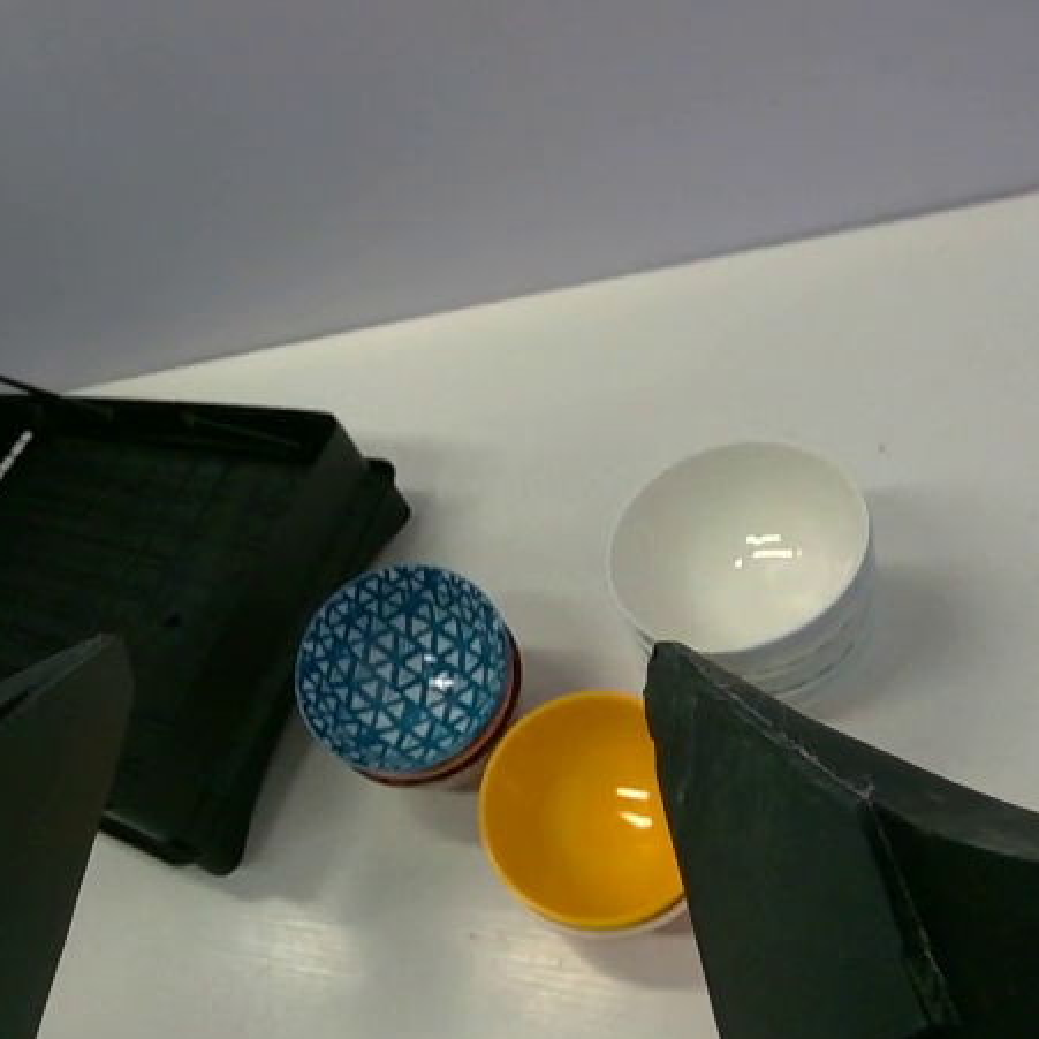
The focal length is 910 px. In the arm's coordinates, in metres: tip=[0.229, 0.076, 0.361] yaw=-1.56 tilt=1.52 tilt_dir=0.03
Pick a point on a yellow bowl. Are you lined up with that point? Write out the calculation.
Yellow bowl: at (572, 823)
Spot straight below the gripper: (722, 1019)
Gap right in the picture ~ -0.052 m
Gap up in the picture ~ 0.088 m
Picture right, in the arm's axes = (cos(yaw), sin(yaw)) = (cos(-1.56), sin(-1.56)) = (0.011, -1.000)
Picture up, in the arm's axes = (-sin(yaw), cos(yaw)) = (1.000, 0.011)
Move = gap right * picture right + gap up * picture up = -0.052 * (0.011, -1.000) + 0.088 * (1.000, 0.011) = (0.087, 0.053) m
Goal = tip + move = (0.229, 0.076) + (0.087, 0.053) = (0.316, 0.129) m
Length of the move = sqrt(0.087**2 + 0.053**2) = 0.102 m
Lined up (within 0.02 m)? 0.102 >= 0.02, so no
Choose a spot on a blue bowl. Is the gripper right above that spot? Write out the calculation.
Blue bowl: at (404, 655)
Spot straight below the gripper: (722, 1019)
Gap right in the picture ~ -0.136 m
Gap up in the picture ~ 0.191 m
Picture right, in the arm's axes = (cos(yaw), sin(yaw)) = (cos(-1.56), sin(-1.56)) = (0.011, -1.000)
Picture up, in the arm's axes = (-sin(yaw), cos(yaw)) = (1.000, 0.011)
Move = gap right * picture right + gap up * picture up = -0.136 * (0.011, -1.000) + 0.191 * (1.000, 0.011) = (0.190, 0.138) m
Goal = tip + move = (0.229, 0.076) + (0.190, 0.138) = (0.419, 0.214) m
Length of the move = sqrt(0.190**2 + 0.138**2) = 0.235 m
Lined up (within 0.02 m)? 0.235 >= 0.02, so no
